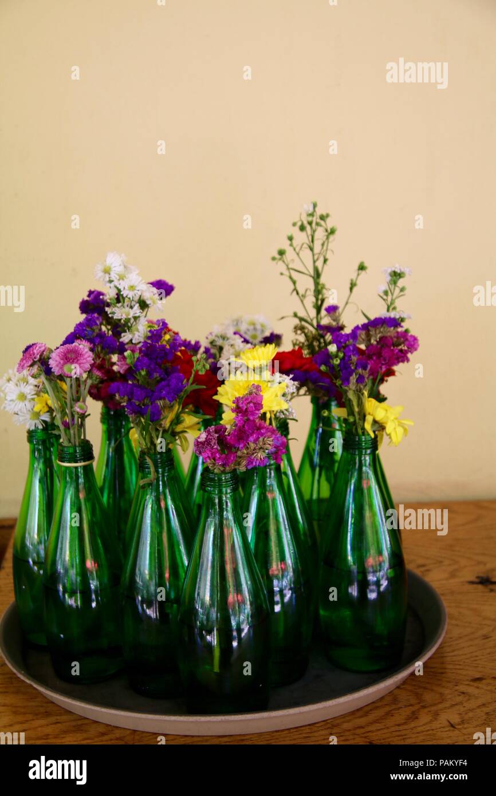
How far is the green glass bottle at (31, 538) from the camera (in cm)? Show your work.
Edge pixels: (41, 428), (26, 639)
Physical span ≈ 24.5 cm
Span in the image = √((41 − 26)² + (639 − 428)²) = 212 px
Focal length ≈ 650 px
Depth = focal length × physical span ÷ span in the image = 650 × 24.5 ÷ 212 = 75.1 cm
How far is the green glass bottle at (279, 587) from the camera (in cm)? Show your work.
Edge pixels: (259, 467), (297, 681)
Physical span ≈ 22.5 cm
Span in the image = √((297 − 259)² + (681 − 467)²) = 217 px
Depth = focal length × physical span ÷ span in the image = 650 × 22.5 ÷ 217 = 67.4 cm
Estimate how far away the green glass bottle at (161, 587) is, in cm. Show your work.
Edge pixels: (167, 448), (144, 696)
Physical span ≈ 24.2 cm
Span in the image = √((167 − 144)² + (696 − 448)²) = 249 px
Depth = focal length × physical span ÷ span in the image = 650 × 24.2 ÷ 249 = 63.2 cm
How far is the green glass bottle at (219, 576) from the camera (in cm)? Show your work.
Edge pixels: (225, 471), (225, 714)
Physical span ≈ 21.5 cm
Span in the image = 714 − 471 = 243 px
Depth = focal length × physical span ÷ span in the image = 650 × 21.5 ÷ 243 = 57.5 cm
